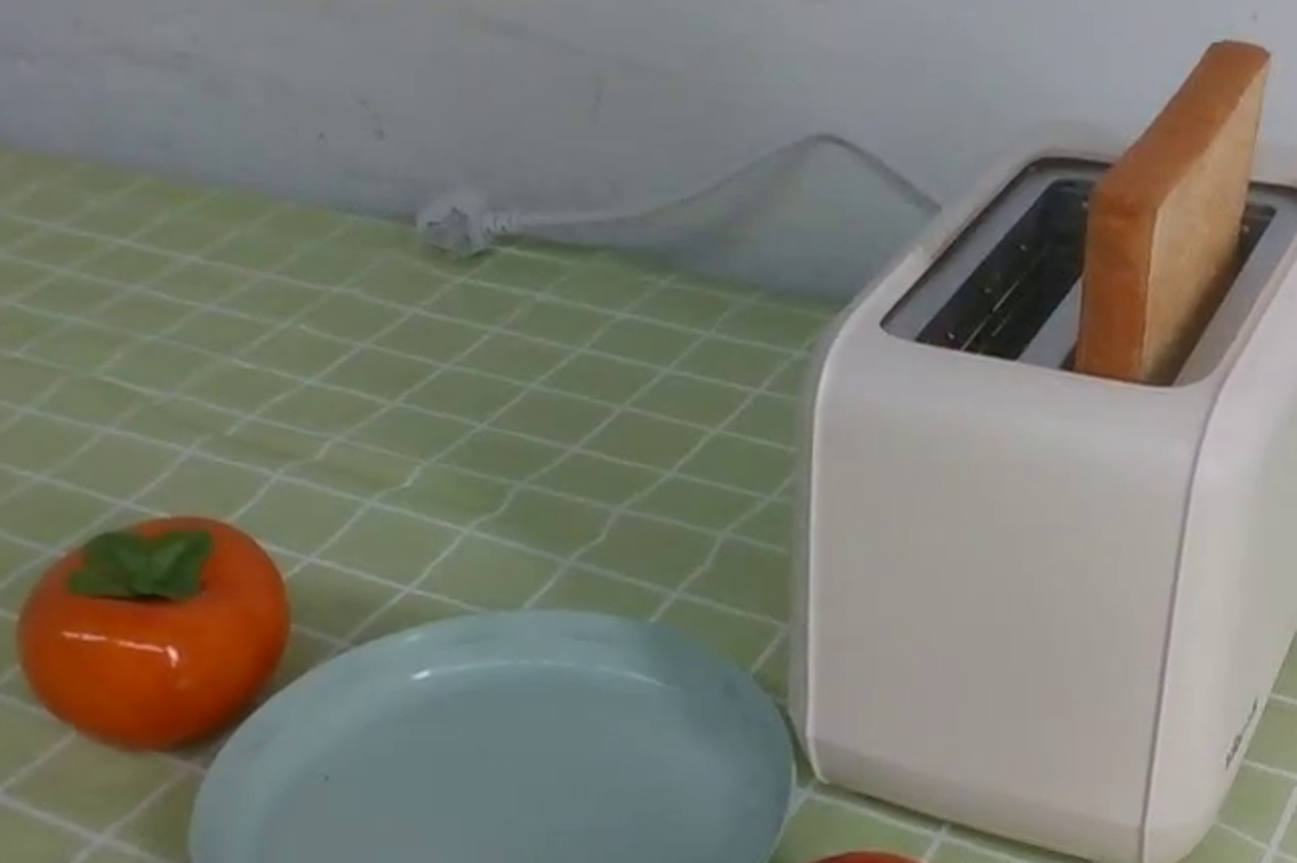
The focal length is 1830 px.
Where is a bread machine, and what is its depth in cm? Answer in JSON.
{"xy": [1094, 517], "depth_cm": 47.4}
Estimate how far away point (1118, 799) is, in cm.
51.7
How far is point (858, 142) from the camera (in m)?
0.88
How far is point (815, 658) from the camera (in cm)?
54.1
